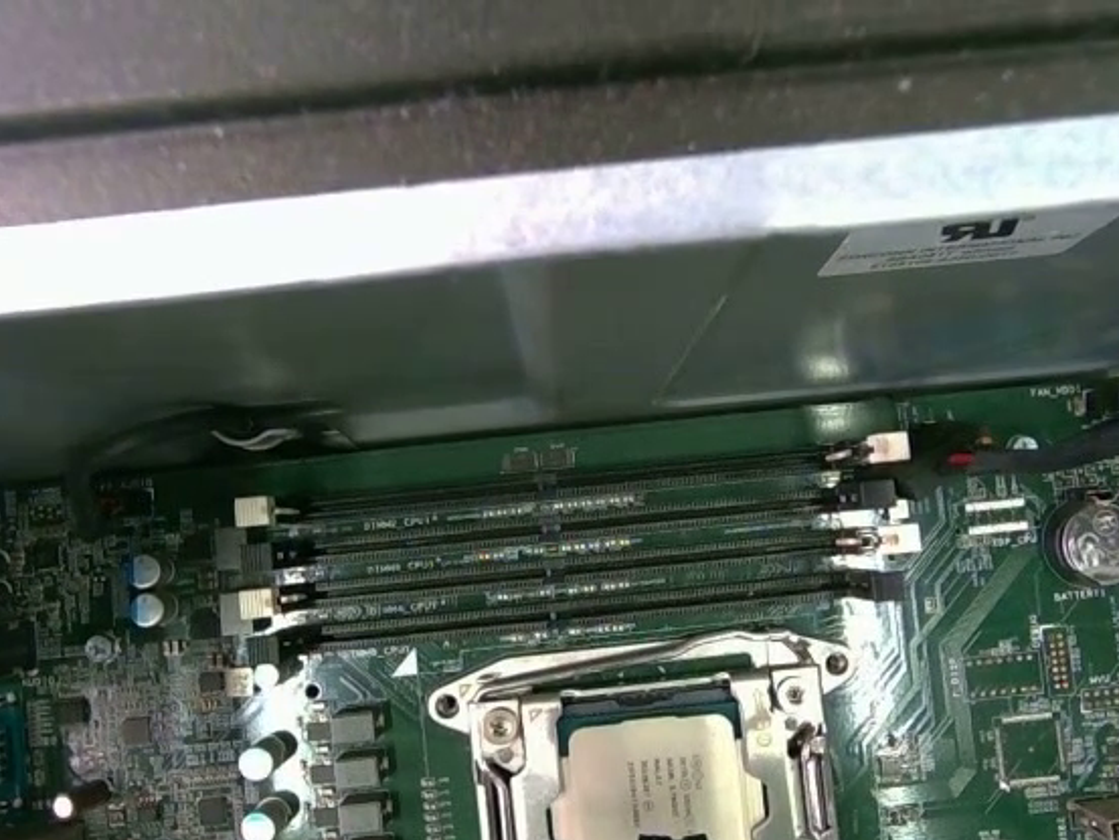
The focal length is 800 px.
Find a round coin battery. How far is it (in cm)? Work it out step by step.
Pixel: (1097, 537)
Opposite edges: (1095, 494), (1095, 585)
Size in pixels = 585 - 494 = 91 px
Physical size ≈ 2.2 cm
Depth = focal length * physical size / size in pixels = 800 * 2.2 / 91 = 19.3 cm
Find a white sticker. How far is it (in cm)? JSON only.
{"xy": [982, 237], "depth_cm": 8.9}
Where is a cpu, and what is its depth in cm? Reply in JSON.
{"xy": [656, 792], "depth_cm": 18.4}
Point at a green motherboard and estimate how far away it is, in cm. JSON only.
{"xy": [1030, 668], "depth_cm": 19.5}
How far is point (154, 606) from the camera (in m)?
0.185
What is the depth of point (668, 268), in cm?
9.0
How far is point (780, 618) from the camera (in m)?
0.193
